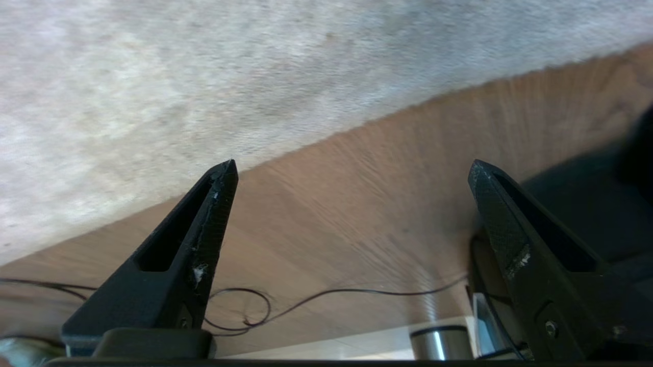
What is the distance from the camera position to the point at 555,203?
16.95 inches

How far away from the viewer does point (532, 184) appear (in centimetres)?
46.3
